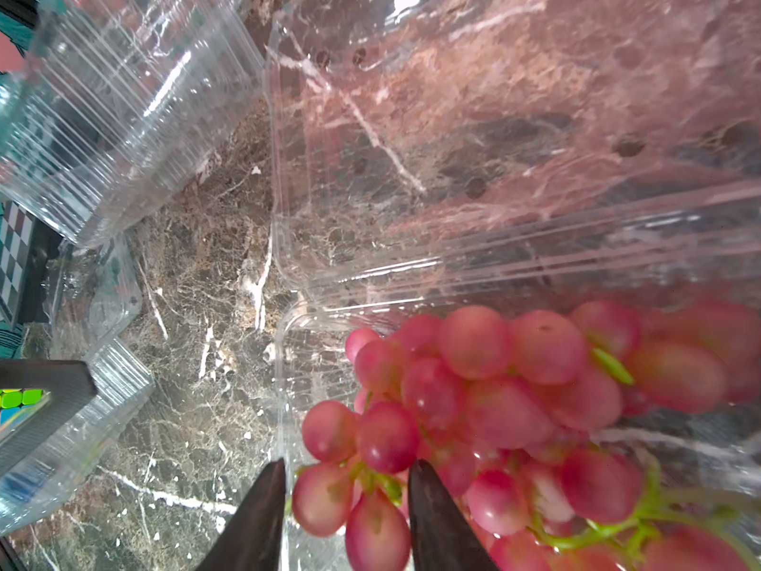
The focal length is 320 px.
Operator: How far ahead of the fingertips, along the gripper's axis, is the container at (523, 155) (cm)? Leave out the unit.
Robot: 9.3
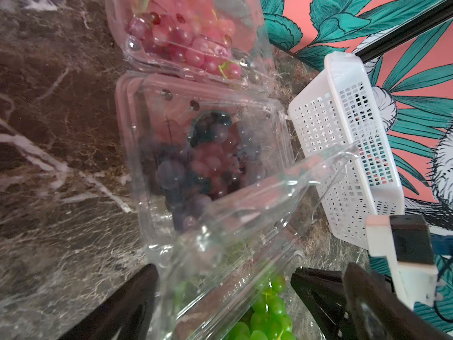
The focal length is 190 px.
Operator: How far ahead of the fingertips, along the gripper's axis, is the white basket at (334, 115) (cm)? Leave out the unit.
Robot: 23.4
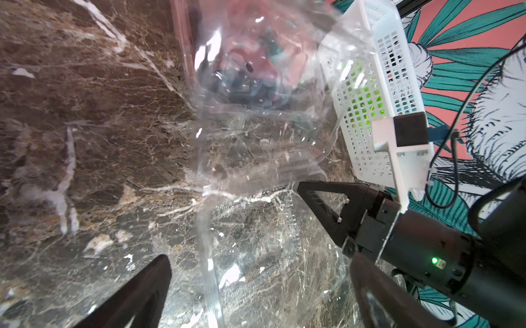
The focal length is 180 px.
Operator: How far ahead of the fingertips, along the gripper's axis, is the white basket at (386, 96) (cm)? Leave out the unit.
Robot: 22.7
